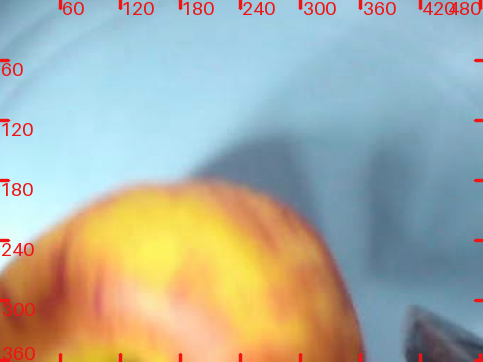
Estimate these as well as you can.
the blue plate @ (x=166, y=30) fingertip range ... 69 mm
